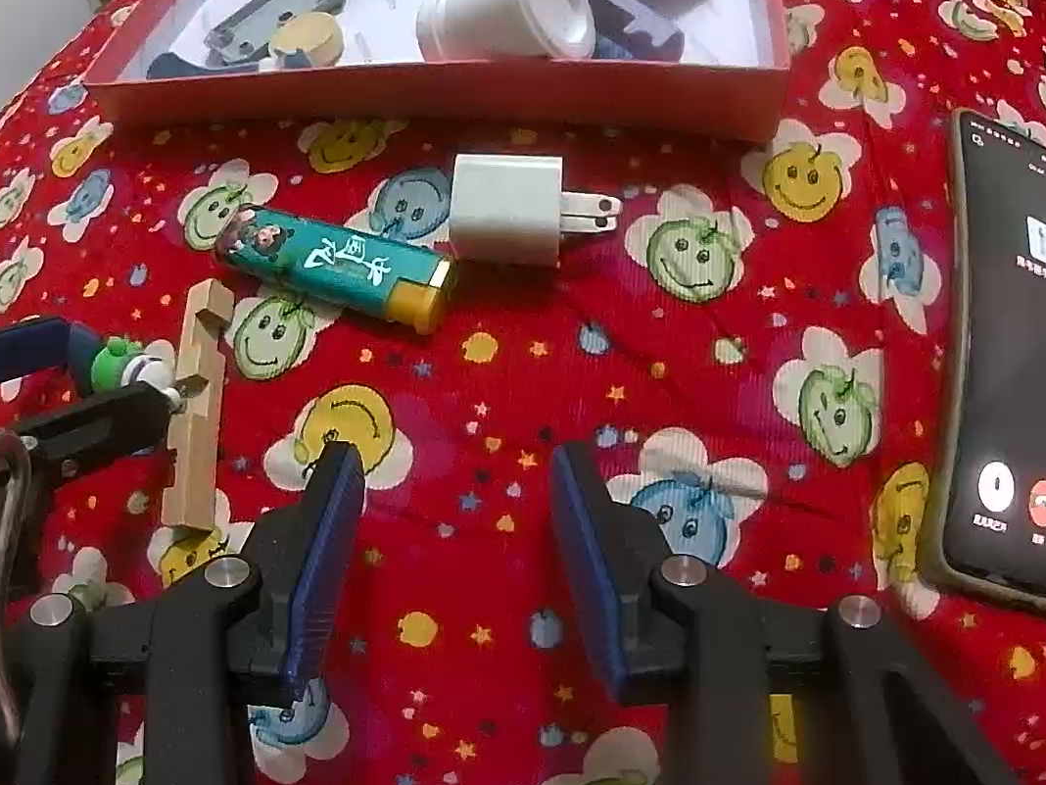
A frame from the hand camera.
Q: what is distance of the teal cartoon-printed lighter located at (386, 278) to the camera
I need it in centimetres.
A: Roughly 16.3 cm from the viewpoint.
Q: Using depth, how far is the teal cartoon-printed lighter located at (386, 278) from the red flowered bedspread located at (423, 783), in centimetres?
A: Best guess: 13.2 cm.
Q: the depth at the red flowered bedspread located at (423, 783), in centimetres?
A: The depth is 11.0 cm.
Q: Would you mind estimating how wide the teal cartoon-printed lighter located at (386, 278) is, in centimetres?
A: Looks like 2.2 cm.
